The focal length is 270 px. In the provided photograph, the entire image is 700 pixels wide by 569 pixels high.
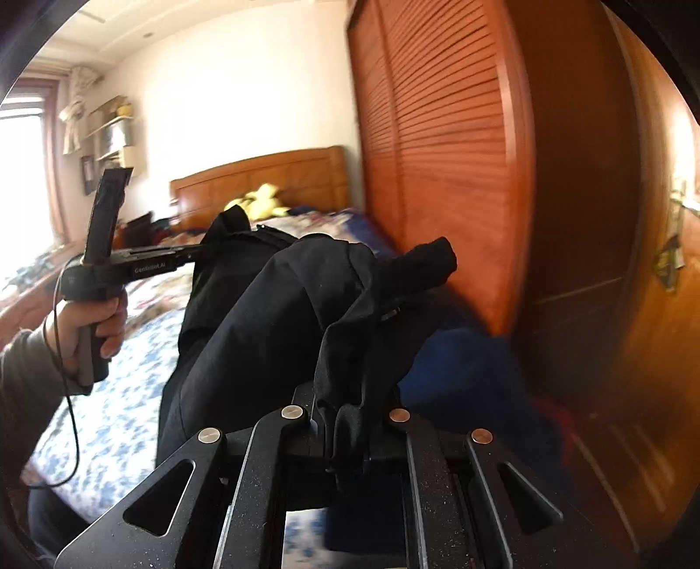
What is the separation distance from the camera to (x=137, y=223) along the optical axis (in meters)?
1.35

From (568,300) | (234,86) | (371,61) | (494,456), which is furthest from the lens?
(234,86)

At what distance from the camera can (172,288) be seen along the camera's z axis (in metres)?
1.06

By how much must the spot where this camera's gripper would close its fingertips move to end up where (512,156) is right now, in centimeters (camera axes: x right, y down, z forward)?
(28.4, -26.1, 21.5)

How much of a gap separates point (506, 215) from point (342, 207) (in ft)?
5.51

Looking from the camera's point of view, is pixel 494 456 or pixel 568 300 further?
pixel 568 300

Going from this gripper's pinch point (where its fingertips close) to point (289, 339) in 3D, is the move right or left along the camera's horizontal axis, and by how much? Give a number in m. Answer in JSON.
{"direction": "left", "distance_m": 0.028}

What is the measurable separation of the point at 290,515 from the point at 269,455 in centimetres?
29.7

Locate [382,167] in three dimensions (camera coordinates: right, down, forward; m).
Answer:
(0.200, -0.622, 1.255)

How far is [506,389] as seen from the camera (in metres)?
0.26

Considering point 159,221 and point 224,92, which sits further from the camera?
point 159,221

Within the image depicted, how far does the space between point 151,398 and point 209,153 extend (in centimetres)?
200.2

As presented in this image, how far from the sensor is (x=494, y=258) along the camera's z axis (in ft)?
1.60

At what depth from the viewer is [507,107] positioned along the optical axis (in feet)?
1.01

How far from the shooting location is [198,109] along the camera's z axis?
63.00 inches

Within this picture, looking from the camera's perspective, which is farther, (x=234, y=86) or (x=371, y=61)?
(x=234, y=86)

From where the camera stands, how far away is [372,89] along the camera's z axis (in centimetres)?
112.1

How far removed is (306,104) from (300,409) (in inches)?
88.05

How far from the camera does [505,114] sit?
1.058 feet

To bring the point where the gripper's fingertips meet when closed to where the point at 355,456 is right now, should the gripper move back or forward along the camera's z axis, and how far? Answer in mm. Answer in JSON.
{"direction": "back", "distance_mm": 53}

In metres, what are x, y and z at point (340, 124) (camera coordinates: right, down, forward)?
(-0.020, -1.301, 1.835)

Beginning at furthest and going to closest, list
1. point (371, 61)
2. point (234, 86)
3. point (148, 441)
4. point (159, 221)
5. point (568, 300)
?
point (159, 221) → point (234, 86) → point (371, 61) → point (568, 300) → point (148, 441)

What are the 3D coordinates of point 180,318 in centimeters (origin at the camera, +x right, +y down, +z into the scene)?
(-55.5, 9.7, 79.9)

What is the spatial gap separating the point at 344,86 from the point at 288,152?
71.6 centimetres

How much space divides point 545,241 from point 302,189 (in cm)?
181.2

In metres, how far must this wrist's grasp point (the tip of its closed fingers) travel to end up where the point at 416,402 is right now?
0.19

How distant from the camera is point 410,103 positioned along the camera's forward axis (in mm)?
709
